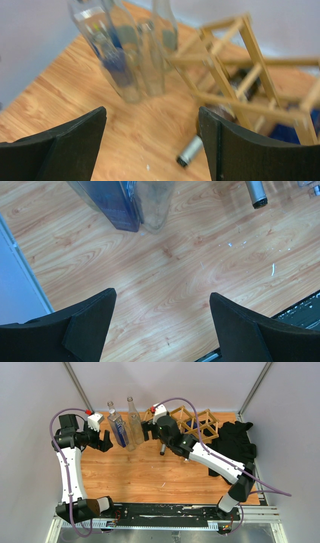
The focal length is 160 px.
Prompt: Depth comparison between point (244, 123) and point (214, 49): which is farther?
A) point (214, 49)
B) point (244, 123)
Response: B

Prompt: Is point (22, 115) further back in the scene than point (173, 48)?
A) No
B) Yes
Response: B

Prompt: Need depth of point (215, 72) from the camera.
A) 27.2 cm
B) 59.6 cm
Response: A

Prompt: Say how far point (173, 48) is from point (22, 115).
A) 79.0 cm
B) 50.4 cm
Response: B

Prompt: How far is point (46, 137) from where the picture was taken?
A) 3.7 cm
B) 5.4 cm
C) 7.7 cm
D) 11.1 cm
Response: C

